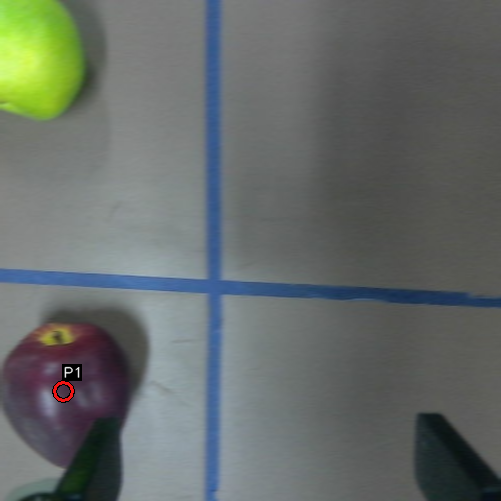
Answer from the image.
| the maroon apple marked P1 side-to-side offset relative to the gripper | 111 mm to the left |
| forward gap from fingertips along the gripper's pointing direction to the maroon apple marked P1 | 123 mm |
